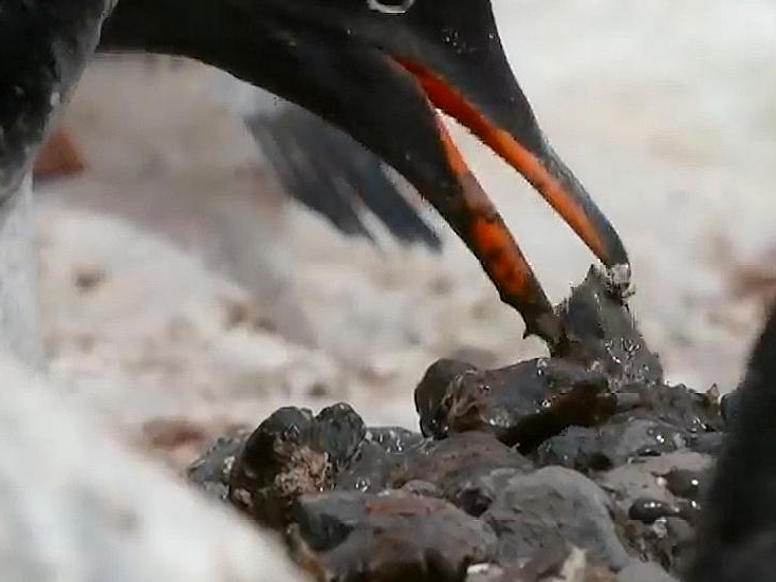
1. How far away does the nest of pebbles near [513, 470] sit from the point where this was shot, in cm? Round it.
About 64 cm.
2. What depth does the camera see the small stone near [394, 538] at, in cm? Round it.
Looks like 58 cm.
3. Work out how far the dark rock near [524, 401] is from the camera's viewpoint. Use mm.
I'd estimate 677 mm.
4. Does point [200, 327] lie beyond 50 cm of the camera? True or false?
true
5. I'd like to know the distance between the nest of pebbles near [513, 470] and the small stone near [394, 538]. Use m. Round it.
Around 0.07 m, point to point.
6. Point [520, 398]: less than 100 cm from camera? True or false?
true
